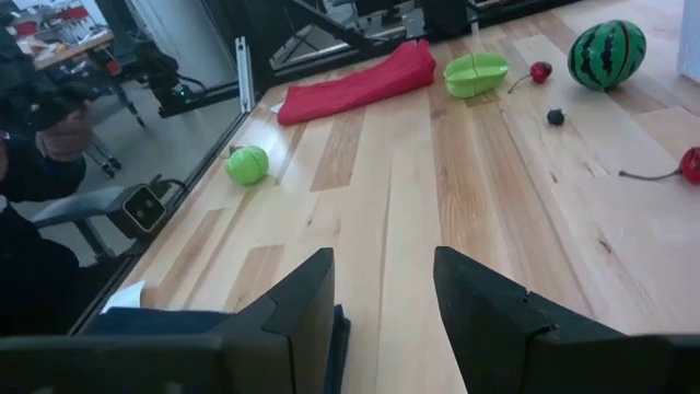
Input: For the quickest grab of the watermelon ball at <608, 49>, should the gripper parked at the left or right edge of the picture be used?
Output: right
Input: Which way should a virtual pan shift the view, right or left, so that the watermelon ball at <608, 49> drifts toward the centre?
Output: right
